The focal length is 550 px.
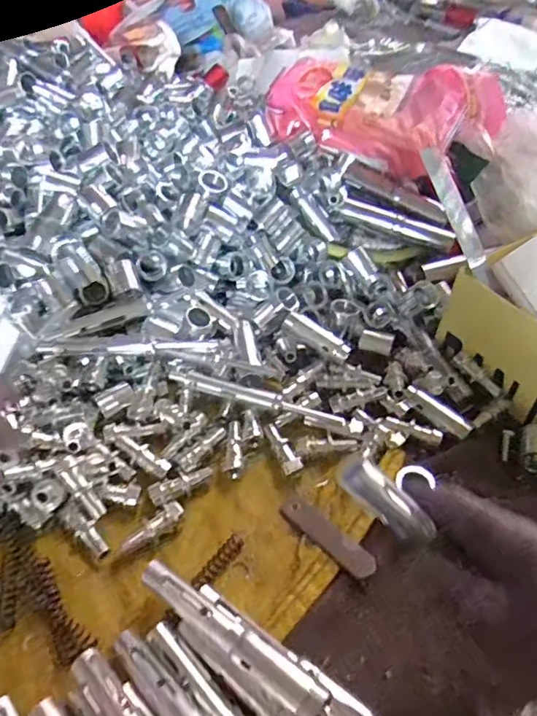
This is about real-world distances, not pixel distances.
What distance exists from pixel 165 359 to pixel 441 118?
393mm

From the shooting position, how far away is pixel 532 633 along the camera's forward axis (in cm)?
25.6

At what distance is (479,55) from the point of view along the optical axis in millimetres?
1239

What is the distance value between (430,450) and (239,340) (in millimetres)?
201

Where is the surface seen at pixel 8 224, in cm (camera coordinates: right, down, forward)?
(-25.2, -12.9, 53.4)

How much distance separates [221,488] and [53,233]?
0.959 feet

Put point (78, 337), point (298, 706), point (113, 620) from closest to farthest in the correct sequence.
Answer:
point (298, 706)
point (113, 620)
point (78, 337)

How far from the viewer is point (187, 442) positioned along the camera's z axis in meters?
0.467

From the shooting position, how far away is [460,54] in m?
1.233

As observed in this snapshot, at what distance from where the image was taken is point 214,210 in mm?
558

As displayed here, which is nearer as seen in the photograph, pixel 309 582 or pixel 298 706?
pixel 298 706

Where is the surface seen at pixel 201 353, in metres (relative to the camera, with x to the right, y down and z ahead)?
(-0.061, -0.004, 0.496)

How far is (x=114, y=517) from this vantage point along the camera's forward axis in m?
0.429

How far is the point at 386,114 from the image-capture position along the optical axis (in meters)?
0.605

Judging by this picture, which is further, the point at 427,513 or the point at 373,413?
the point at 373,413

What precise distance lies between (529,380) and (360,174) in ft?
0.989

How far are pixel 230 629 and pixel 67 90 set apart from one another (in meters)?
0.640

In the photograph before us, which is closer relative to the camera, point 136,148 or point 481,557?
point 481,557

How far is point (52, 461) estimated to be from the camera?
1.390 feet

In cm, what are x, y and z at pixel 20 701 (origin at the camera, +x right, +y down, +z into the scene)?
(-15.1, 20.9, 33.5)

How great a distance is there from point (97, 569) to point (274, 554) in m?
0.129

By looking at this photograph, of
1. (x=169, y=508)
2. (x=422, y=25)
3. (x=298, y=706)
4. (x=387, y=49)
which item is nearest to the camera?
(x=298, y=706)

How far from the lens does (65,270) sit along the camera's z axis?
1.632 ft
